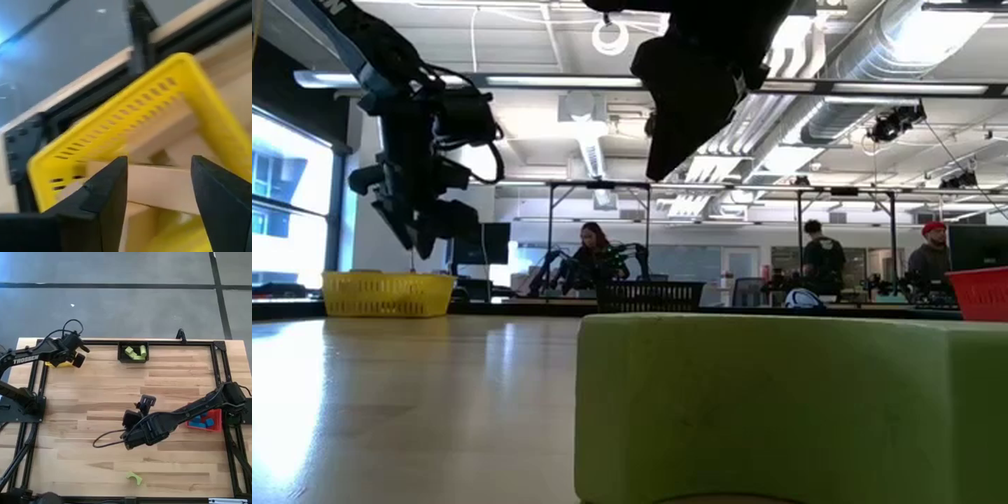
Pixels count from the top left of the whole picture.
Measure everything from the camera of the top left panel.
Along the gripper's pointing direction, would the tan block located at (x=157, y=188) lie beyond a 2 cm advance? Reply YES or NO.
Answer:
YES
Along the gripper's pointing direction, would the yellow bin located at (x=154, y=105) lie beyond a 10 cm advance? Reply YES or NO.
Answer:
NO
